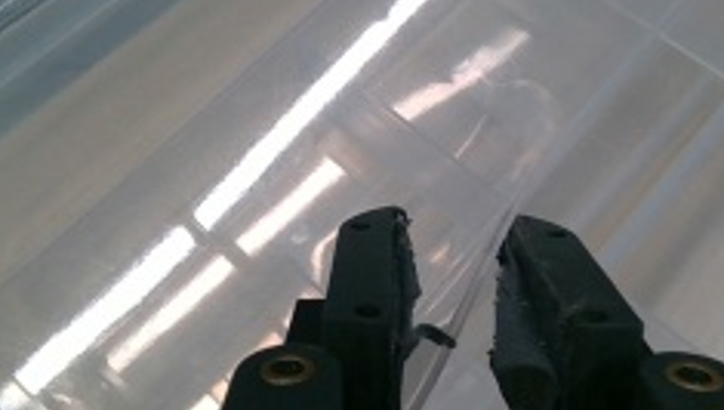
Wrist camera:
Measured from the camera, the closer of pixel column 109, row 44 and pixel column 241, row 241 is pixel column 241, row 241.
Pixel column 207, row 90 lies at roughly 32.2 centimetres from the camera.
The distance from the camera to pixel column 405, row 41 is 32.8 centimetres.
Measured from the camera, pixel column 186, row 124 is 31.5 centimetres away.
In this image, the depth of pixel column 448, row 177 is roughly 29.4 centimetres.
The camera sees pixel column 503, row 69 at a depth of 31.6 centimetres.
